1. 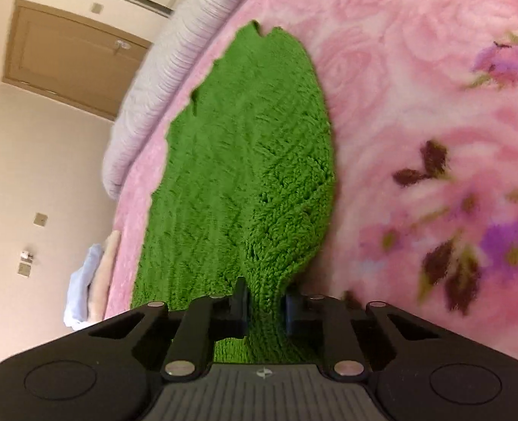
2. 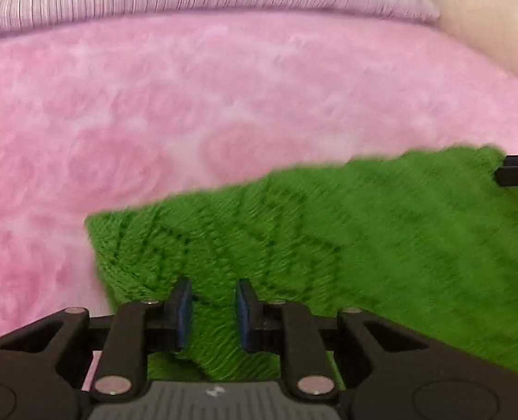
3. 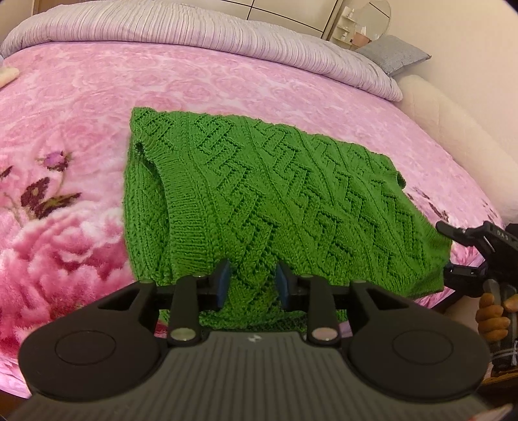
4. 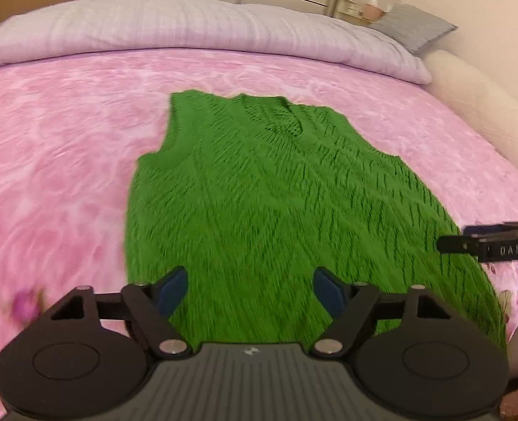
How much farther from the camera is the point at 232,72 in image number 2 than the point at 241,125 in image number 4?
163 mm

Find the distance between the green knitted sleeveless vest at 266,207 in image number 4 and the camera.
242 mm

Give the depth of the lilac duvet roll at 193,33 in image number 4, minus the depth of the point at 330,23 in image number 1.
377 mm

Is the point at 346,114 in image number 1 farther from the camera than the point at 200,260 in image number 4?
no

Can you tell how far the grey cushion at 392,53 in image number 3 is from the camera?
986 mm

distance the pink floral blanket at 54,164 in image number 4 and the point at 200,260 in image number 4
225 mm

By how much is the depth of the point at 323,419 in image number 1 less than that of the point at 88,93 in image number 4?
331 mm

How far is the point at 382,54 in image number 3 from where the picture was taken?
1018 mm

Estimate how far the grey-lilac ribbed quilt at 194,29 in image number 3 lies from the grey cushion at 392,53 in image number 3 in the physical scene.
1044 mm

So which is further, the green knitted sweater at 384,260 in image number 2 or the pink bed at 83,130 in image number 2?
the pink bed

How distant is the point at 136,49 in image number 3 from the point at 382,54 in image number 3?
1205 mm

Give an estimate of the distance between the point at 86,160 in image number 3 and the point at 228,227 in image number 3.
178 mm

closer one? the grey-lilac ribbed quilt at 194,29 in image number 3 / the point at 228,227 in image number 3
the point at 228,227 in image number 3

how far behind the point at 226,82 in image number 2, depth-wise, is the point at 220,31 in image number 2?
206 mm

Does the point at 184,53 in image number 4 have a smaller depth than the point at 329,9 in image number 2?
yes

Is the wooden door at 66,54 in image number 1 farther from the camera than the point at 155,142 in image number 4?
yes

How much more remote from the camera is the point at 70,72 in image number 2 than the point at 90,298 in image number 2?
260 mm

